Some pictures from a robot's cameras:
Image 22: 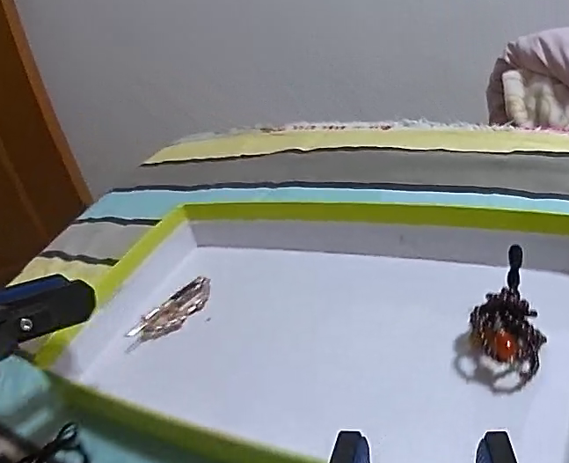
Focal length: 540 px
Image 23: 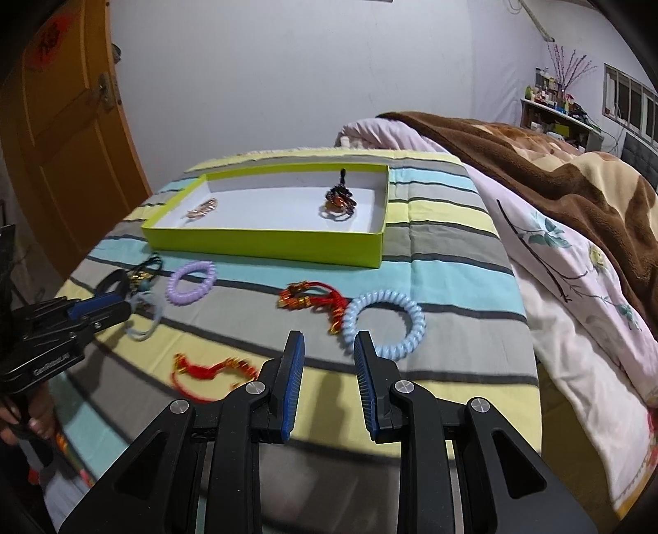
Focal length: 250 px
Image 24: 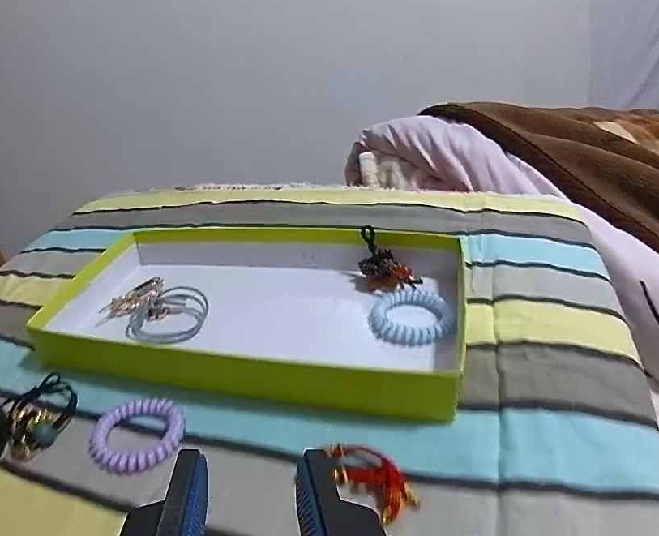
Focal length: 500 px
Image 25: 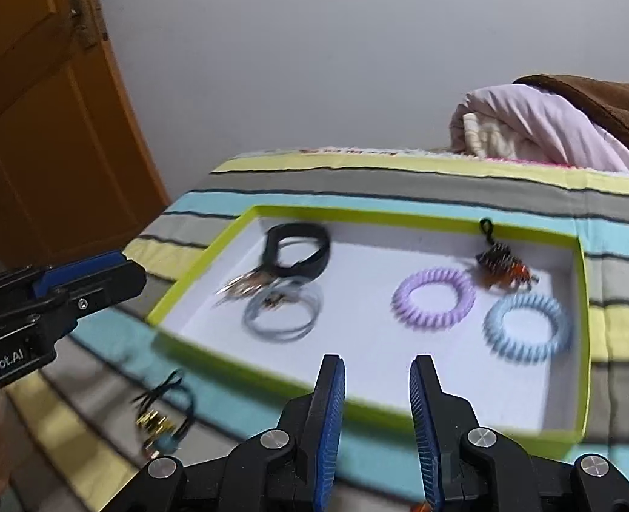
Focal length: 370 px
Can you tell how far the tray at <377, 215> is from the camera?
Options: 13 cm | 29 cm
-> 29 cm
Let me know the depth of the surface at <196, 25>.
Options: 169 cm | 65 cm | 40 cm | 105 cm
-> 105 cm
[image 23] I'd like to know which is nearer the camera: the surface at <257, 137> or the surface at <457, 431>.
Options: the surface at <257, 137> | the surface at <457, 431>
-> the surface at <457, 431>
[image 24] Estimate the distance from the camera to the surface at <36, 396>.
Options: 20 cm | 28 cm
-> 28 cm
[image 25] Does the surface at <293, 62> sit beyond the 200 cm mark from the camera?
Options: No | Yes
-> No
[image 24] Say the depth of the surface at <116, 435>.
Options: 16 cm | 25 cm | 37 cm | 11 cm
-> 25 cm
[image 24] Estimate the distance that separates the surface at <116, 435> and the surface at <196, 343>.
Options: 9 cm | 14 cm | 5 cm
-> 9 cm
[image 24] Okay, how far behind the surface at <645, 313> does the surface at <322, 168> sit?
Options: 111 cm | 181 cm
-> 111 cm
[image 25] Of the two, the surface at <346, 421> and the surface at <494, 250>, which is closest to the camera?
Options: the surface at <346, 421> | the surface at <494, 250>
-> the surface at <346, 421>
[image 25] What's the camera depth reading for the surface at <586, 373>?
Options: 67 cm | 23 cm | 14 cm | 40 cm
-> 14 cm
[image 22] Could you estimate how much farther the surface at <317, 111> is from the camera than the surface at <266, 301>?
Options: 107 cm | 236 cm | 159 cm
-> 107 cm
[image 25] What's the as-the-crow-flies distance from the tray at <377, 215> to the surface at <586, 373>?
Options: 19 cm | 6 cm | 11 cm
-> 19 cm
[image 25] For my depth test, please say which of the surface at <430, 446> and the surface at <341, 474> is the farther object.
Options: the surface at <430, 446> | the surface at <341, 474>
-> the surface at <341, 474>
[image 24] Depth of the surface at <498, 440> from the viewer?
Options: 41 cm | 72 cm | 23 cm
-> 23 cm
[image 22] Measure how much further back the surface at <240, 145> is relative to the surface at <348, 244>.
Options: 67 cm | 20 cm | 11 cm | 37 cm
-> 20 cm
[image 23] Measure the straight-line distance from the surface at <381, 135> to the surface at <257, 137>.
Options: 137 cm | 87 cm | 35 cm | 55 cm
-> 87 cm
